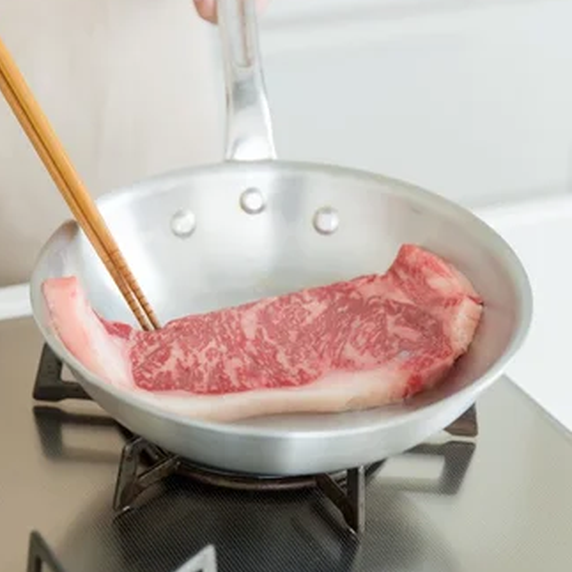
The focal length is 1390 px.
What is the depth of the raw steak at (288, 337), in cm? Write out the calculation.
Endpoints: (62, 345), (481, 307)
Physical size ≈ 25.9 cm
Size in the image = sqrt((481 - 62)^2 + (345 - 307)^2) = 421 px
Depth = focal length * physical size / size in the image = 1390 * 25.9 / 421 = 85.5 cm
